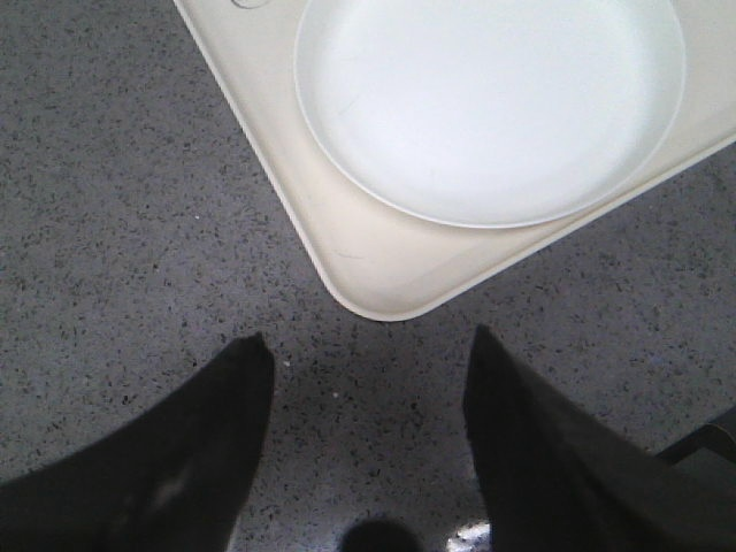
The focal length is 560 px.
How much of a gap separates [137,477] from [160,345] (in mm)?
204

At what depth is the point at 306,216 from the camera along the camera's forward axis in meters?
0.274

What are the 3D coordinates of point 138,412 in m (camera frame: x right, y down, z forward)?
(-0.102, 0.072, 0.251)

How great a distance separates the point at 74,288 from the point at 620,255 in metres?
0.257

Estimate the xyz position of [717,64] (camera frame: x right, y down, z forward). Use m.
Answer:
(0.174, -0.093, 0.284)

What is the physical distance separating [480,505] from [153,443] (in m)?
0.185

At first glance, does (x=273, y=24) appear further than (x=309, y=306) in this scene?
Yes

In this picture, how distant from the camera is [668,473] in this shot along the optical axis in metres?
0.072

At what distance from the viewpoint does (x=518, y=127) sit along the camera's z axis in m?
0.280

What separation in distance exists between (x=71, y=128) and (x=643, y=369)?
304mm

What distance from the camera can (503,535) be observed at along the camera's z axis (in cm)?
10.0

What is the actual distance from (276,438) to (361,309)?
6.6 cm

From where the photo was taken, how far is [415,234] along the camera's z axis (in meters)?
0.268

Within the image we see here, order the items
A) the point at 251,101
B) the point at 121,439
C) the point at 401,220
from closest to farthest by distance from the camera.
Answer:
the point at 121,439 → the point at 401,220 → the point at 251,101

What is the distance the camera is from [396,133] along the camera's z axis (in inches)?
11.21

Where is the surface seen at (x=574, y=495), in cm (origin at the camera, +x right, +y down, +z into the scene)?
(2.7, 3.2, 7.4)

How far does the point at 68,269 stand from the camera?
27.7 centimetres

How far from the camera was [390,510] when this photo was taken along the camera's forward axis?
231 mm

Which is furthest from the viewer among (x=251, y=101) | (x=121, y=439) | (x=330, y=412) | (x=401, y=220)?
(x=251, y=101)

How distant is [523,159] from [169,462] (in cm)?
23.5

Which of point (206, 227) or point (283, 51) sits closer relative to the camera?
point (206, 227)

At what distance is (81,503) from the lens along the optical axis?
0.209 feet
